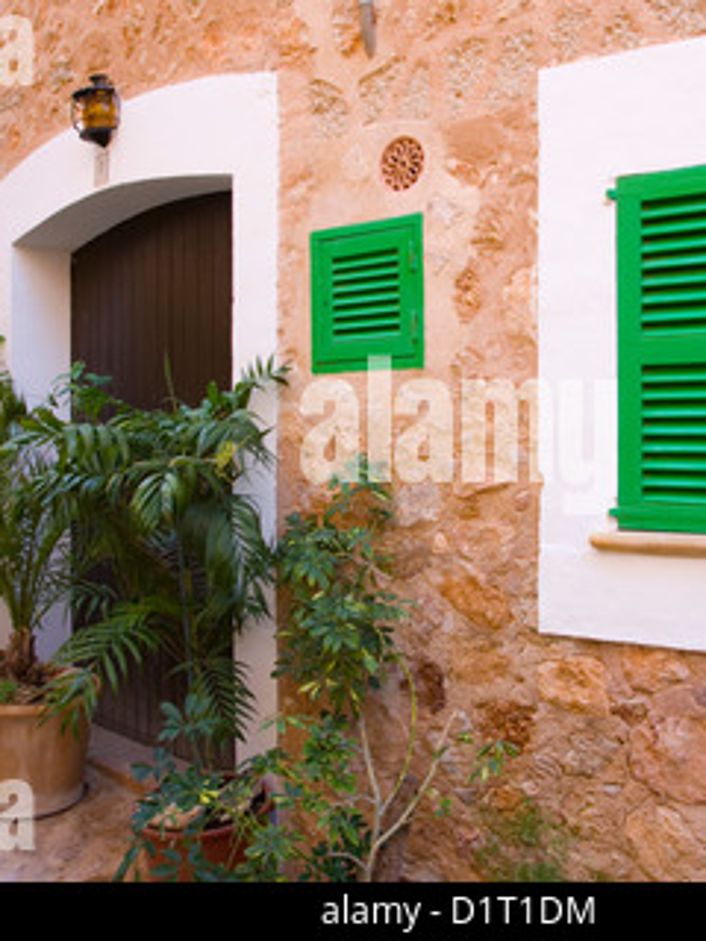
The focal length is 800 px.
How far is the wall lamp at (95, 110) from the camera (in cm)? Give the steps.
Edges: (99, 73), (99, 147)
True span ≈ 31.5 cm
Span in pixels = 147 − 73 = 74 px
Distance from the camera = focal length × true span / span in pixels = 800 × 31.5 / 74 = 340.5 cm
